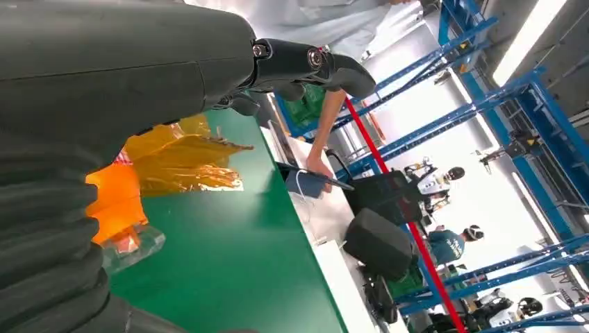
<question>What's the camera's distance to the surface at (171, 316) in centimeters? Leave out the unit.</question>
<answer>35.3</answer>
